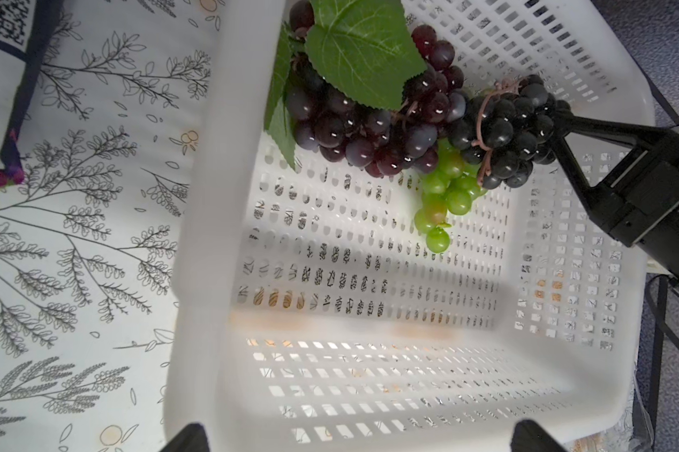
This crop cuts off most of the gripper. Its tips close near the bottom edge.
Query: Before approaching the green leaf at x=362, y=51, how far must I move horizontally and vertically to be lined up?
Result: Before approaching the green leaf at x=362, y=51, the arm must first move 0.4 cm to the right and 8.2 cm up.
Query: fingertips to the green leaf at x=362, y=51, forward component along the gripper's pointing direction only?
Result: The remaining forward travel before the fingers are even with the green leaf at x=362, y=51 is 14.7 cm.
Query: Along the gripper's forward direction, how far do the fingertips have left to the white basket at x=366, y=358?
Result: Along where the gripper points, the separation between its tips and the white basket at x=366, y=358 is 10.7 cm.
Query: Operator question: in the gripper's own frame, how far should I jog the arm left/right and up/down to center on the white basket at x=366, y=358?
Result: The alignment correction needed for the white basket at x=366, y=358 in the tool frame is 0.7 cm to the right and 8.1 cm down.
